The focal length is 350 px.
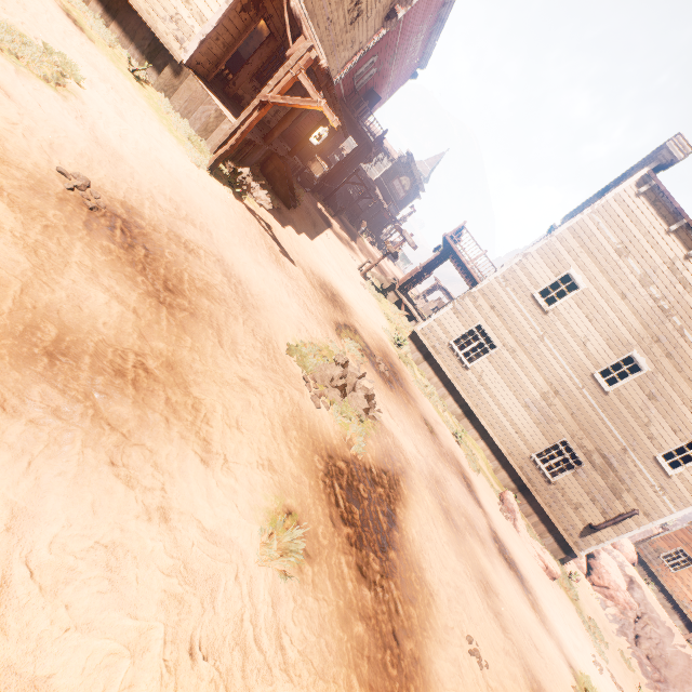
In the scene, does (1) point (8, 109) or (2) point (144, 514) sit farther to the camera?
(1) point (8, 109)

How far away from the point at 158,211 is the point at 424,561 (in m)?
6.84

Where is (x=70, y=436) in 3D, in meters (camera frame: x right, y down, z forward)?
(-1.92, 0.63, 2.42)

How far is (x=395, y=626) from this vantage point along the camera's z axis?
399 cm

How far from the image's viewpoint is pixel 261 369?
16.4ft

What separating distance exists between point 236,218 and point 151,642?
7.73 meters

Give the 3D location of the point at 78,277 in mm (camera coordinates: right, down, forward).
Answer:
(-2586, -664, 3344)

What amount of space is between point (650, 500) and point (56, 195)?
793 inches

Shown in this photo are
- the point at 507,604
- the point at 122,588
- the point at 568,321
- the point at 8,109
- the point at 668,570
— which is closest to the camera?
the point at 122,588

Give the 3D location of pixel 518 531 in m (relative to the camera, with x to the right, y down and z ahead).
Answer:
(6.13, 6.59, 12.30)

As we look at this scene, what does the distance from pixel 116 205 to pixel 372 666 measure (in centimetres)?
607

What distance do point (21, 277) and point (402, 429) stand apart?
7.66 meters

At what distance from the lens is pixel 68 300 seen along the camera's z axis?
3.11 metres

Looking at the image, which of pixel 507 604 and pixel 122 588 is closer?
pixel 122 588

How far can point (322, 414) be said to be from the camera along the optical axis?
5633 mm

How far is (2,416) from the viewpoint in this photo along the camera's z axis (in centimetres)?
216

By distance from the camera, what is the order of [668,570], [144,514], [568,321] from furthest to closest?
1. [668,570]
2. [568,321]
3. [144,514]

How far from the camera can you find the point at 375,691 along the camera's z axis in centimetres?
324

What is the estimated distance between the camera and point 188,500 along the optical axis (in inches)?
112

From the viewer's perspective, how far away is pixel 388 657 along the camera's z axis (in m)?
3.58

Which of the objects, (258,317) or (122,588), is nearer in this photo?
(122,588)

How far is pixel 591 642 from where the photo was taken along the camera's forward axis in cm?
1155

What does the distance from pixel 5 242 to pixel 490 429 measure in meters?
16.1
